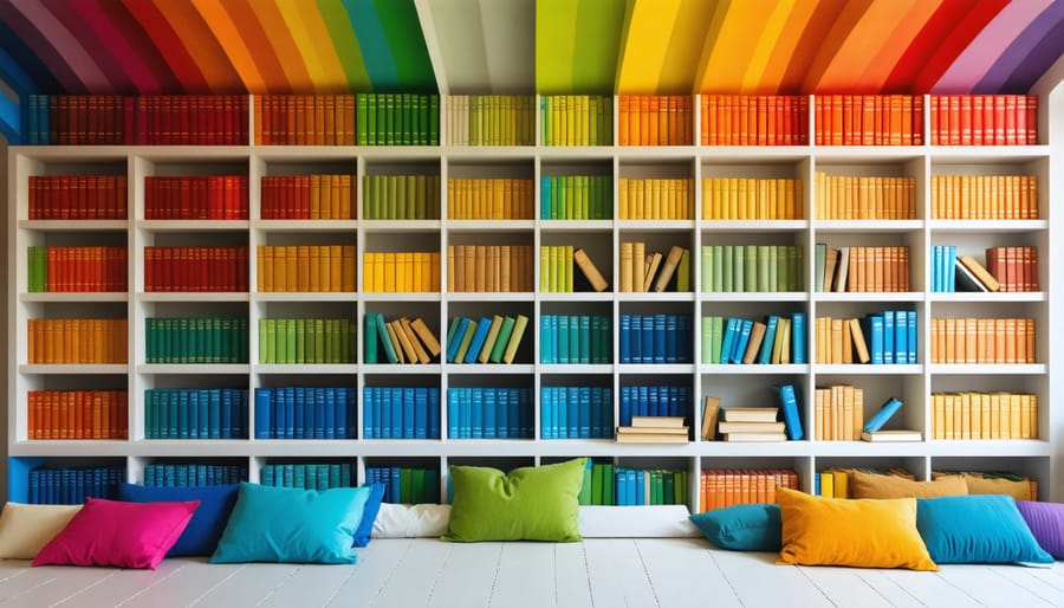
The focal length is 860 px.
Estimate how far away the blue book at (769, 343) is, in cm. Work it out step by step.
Endpoints: (772, 315), (763, 364)
Actual size: about 28.4 cm
Size in the image = sqrt((772 - 763)^2 + (364 - 315)^2) = 50 px
Depth = focal length * actual size / size in the image = 860 * 28.4 / 50 = 488.5 cm
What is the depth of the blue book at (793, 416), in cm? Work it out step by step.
Endpoints: (785, 384), (796, 441)
Actual size: about 32.7 cm
Size in the image = sqrt((796 - 785)^2 + (441 - 384)^2) = 58 px
Depth = focal length * actual size / size in the image = 860 * 32.7 / 58 = 484.9 cm
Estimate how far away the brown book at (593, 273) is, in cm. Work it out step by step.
Endpoints: (575, 249), (605, 291)
Actual size: about 29.9 cm
Size in the image = sqrt((605 - 575)^2 + (291 - 249)^2) = 52 px
Depth = focal length * actual size / size in the image = 860 * 29.9 / 52 = 494.5 cm
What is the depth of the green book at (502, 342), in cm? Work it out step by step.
Endpoints: (510, 317), (494, 362)
Actual size: about 27.7 cm
Size in the image = sqrt((510 - 494)^2 + (362 - 317)^2) = 48 px
Depth = focal length * actual size / size in the image = 860 * 27.7 / 48 = 496.3 cm
